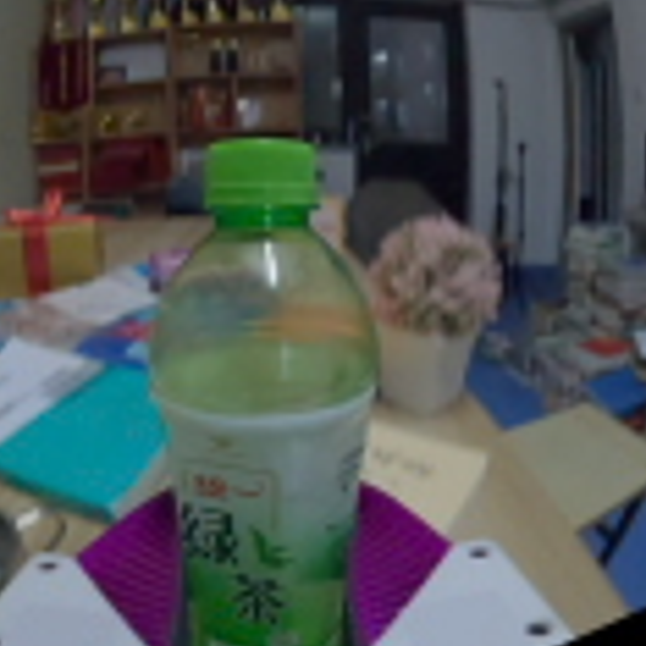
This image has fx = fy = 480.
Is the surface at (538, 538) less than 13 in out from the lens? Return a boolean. true
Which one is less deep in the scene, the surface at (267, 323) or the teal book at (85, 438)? the surface at (267, 323)
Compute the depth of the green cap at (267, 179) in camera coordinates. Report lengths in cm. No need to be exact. 10 cm
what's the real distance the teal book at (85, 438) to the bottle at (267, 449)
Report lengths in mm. 252 mm
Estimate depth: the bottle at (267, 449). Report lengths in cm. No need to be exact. 9 cm
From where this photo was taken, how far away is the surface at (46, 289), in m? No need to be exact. 0.68 m
